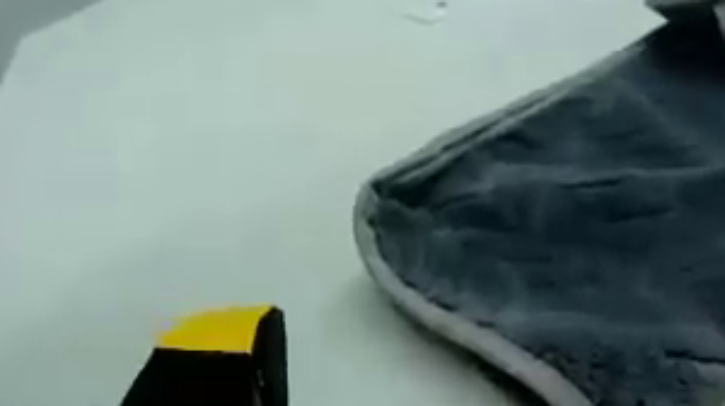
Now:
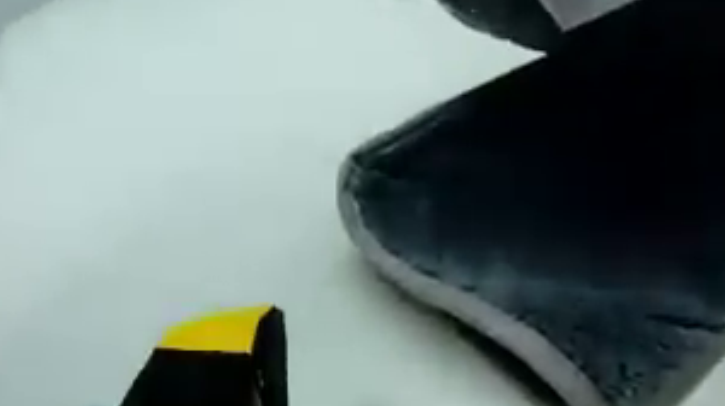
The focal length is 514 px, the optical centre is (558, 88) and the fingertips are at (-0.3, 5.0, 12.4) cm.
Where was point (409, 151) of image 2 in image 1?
[428, 180]
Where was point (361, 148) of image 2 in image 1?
[379, 176]
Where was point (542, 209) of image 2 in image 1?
[561, 243]
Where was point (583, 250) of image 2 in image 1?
[602, 285]
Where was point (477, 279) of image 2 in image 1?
[494, 314]
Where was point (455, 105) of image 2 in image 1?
[476, 136]
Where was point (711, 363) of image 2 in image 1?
out of view
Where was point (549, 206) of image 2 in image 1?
[568, 240]
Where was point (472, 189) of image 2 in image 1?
[491, 223]
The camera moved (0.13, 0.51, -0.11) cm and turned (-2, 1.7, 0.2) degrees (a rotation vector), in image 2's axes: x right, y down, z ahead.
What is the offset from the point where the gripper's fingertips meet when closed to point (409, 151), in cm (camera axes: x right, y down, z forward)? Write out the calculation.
Same point in image 1: (428, 180)
Lens distortion: too large to triangulate
Depth by eye: about 20.1 cm
Right of the camera: about -6.0 cm
Down from the camera: about 2.5 cm
From the fingertips = (right, down, depth) - fingertips = (-6.0, 2.5, 20.1) - (-0.3, 5.0, 12.4) = (-5.7, -2.5, 7.7) cm
Between the fingers? no
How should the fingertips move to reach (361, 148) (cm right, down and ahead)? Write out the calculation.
Same point in image 1: (379, 176)
Lens distortion: too large to triangulate
Depth by eye: about 19.3 cm
Right of the camera: about -7.8 cm
Down from the camera: about 2.4 cm
From the fingertips = (right, down, depth) - fingertips = (-7.8, 2.4, 19.3) - (-0.3, 5.0, 12.4) = (-7.5, -2.6, 6.9) cm
Between the fingers? no
